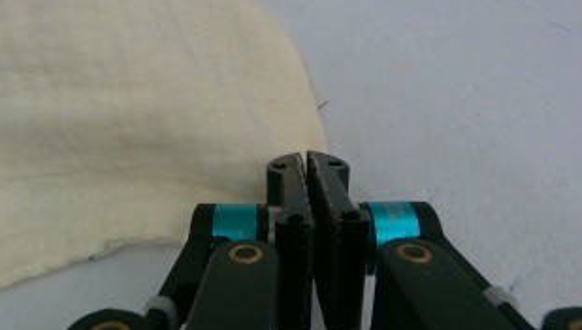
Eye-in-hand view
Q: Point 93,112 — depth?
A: 10.1cm.
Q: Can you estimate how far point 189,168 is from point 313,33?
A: 6.7cm.
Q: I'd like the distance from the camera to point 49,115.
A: 10.2cm.
